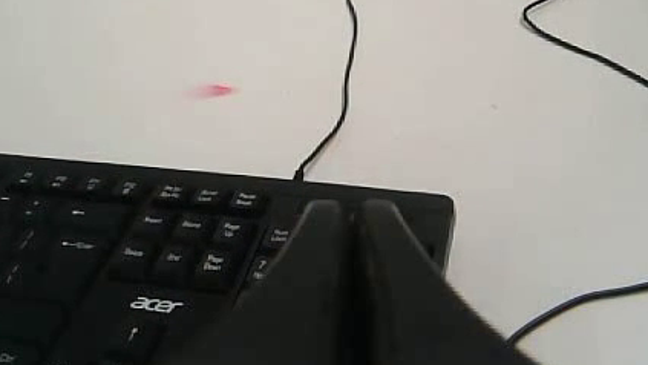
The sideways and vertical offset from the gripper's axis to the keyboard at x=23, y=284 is 13.3 centimetres to the left and 11.6 centimetres down.
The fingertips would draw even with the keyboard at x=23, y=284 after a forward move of 17.0 centimetres.
